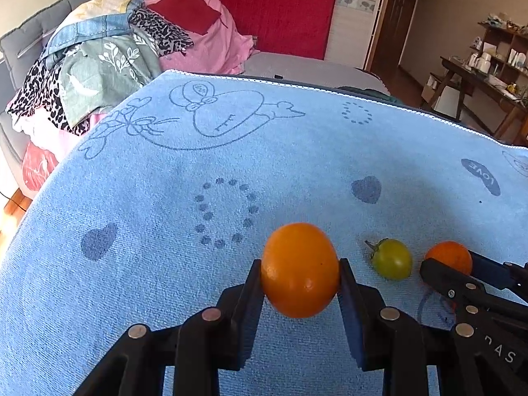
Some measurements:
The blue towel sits 17.1 cm from the camera.
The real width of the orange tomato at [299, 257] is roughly 3.4 cm.
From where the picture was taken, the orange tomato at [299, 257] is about 10.2 cm away.
